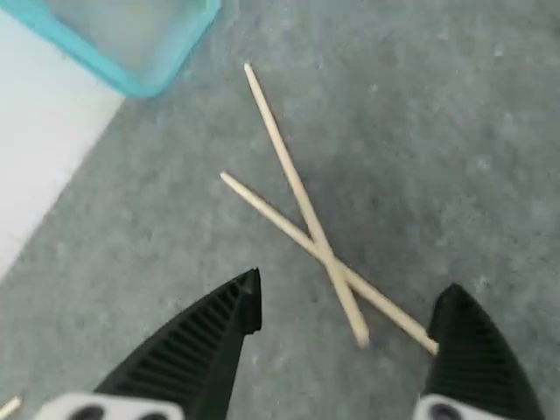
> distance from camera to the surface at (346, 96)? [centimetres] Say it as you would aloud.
twenty-four centimetres
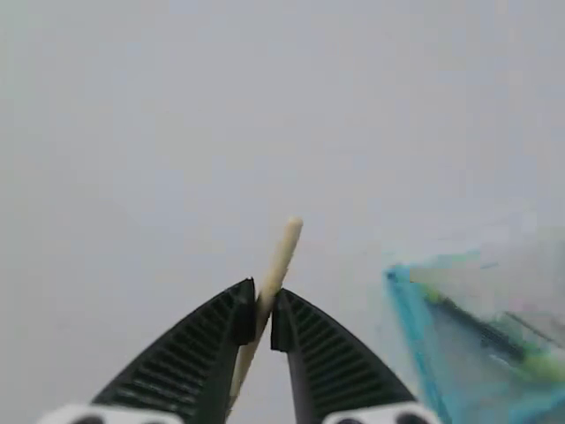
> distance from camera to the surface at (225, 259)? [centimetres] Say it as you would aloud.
thirty-one centimetres
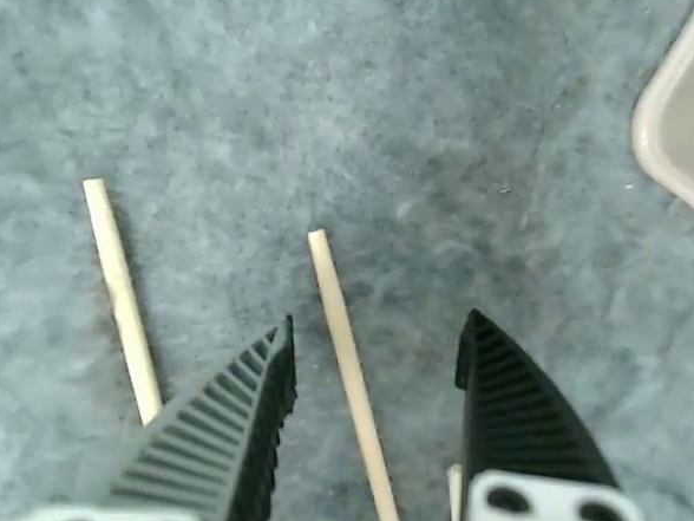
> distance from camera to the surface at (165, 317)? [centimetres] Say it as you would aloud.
fourteen centimetres
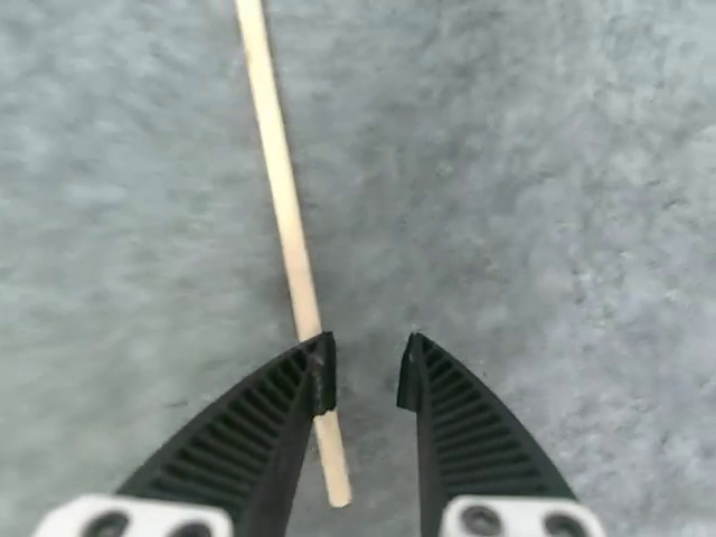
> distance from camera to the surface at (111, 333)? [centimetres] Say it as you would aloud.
twelve centimetres
